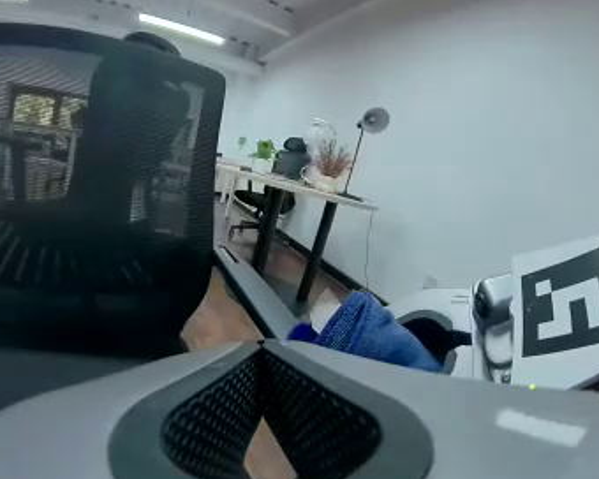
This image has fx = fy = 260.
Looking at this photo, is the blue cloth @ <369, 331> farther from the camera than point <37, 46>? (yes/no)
No
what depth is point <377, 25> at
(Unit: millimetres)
2011 millimetres
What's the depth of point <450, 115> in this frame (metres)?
1.583 metres
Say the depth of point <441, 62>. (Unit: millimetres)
1586 millimetres
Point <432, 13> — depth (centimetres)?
157.0 centimetres
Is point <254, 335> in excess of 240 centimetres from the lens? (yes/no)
No
